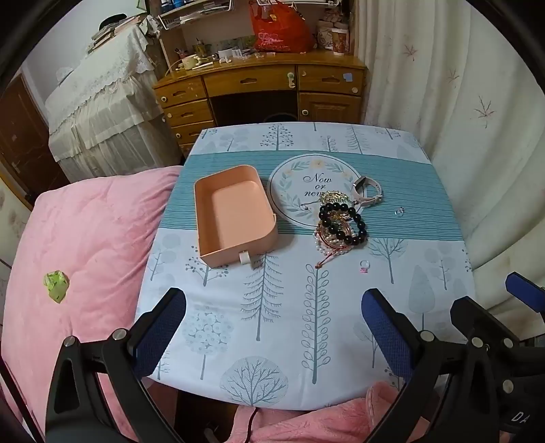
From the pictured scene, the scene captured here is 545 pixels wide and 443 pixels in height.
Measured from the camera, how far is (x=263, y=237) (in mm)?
316

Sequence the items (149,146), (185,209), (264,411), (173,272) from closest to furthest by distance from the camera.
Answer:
(264,411)
(173,272)
(185,209)
(149,146)

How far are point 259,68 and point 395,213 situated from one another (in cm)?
94.0

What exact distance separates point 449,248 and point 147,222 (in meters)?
0.815

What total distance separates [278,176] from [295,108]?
1.124 m

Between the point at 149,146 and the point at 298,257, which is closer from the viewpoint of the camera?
the point at 298,257

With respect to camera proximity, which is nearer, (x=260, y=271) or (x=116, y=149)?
(x=260, y=271)

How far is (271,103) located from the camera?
1.238m

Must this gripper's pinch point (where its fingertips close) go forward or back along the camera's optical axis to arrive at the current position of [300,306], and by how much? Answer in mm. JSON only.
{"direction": "forward", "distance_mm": 172}

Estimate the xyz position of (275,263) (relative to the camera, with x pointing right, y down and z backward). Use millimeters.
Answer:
(7, 53, -343)

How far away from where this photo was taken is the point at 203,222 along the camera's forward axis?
0.375m

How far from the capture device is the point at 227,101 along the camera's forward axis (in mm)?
1150

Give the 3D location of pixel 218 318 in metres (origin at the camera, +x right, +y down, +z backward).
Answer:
(-0.084, 0.138, -0.305)

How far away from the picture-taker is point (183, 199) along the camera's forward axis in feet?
1.443

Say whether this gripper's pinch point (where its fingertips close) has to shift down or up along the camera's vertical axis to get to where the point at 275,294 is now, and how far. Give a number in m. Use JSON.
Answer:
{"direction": "down", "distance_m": 0.064}

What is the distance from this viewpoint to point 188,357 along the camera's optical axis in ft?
0.899

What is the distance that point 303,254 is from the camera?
345 mm

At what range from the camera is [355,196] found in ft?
1.245

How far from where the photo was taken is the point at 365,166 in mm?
434

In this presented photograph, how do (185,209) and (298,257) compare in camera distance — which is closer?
(298,257)

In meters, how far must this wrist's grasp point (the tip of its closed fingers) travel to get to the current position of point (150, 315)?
0.076

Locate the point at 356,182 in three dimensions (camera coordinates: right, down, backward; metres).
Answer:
(0.168, -0.096, -0.381)

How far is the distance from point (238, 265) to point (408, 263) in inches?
11.84

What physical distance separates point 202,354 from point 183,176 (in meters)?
0.408

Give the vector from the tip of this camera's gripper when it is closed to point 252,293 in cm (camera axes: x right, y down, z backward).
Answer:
(-2.9, 6.4, -19.0)

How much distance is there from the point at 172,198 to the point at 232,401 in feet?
1.403

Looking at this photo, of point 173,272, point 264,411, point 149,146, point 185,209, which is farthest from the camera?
point 149,146
